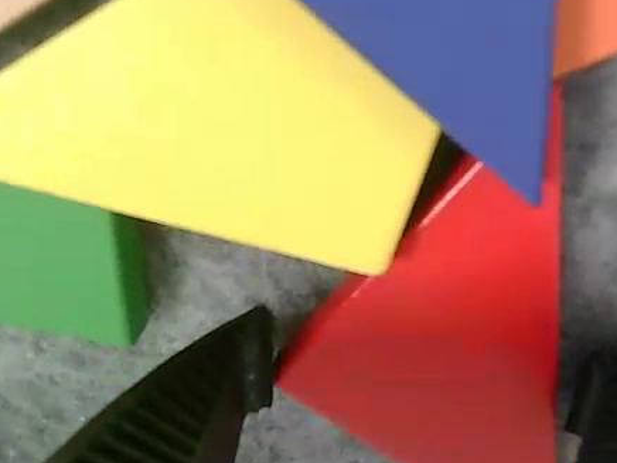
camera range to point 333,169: 8.8 cm.
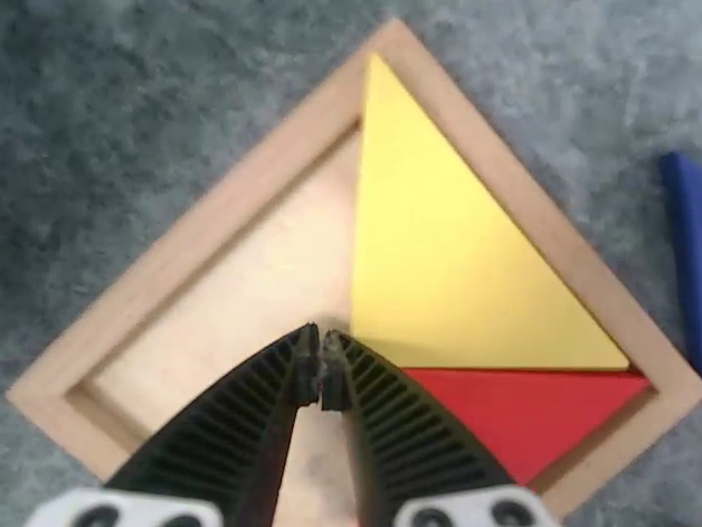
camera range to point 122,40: 11.1 cm.
